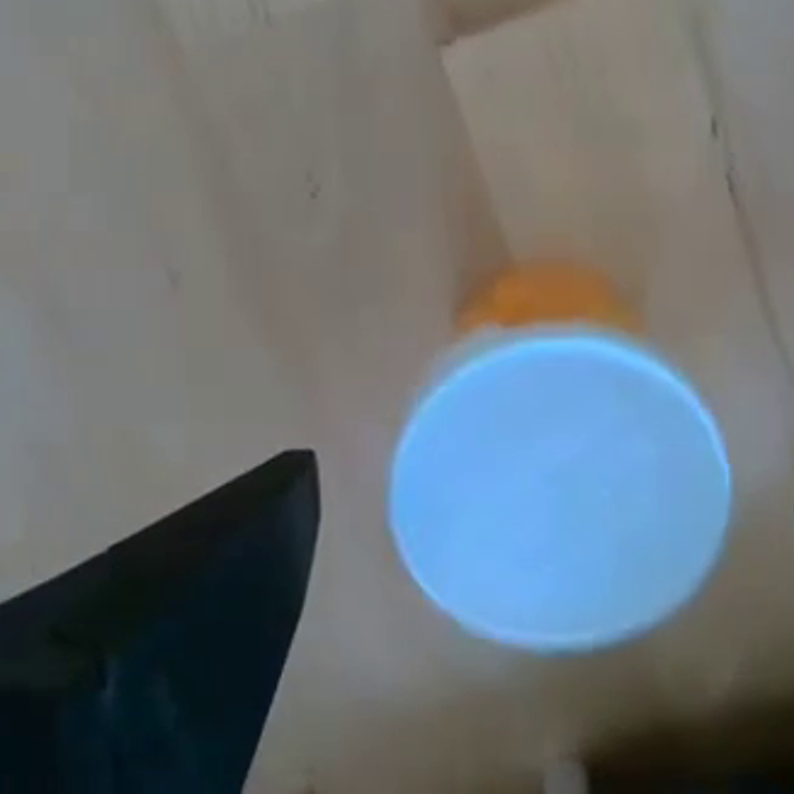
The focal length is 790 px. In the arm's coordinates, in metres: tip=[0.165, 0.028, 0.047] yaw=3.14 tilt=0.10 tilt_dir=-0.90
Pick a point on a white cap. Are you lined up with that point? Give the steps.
White cap: at (562, 479)
Where the gripper would land: (570, 487)
Offset right in the image ≈ -0.001 m
Offset up in the image ≈ 0.002 m
Image right, in the arm's axes = (cos(yaw), sin(yaw)) = (cos(3.14), sin(3.14)) = (-1.000, 0.002)
Image up, in the arm's axes = (-sin(yaw), cos(yaw)) = (-0.002, -1.000)
Move = offset right × image right + offset up × image up = -0.001 × (-1.000, 0.002) + 0.002 × (-0.002, -1.000) = (0.001, -0.002) m
Goal = tip + move = (0.165, 0.028) + (0.001, -0.002) = (0.166, 0.026) m
Length of the move = √(0.001² + (-0.002)²) = 0.002 m
Lined up (within 0.02 m)? 0.002 < 0.02, so yes
